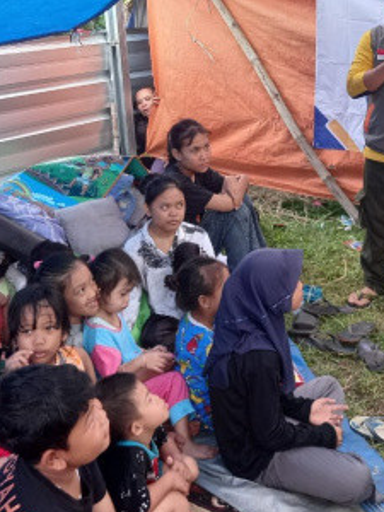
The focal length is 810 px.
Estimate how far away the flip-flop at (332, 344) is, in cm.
437.1
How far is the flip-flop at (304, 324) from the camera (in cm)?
452.3
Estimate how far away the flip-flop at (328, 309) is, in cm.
478.1
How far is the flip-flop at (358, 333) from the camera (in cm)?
444.1
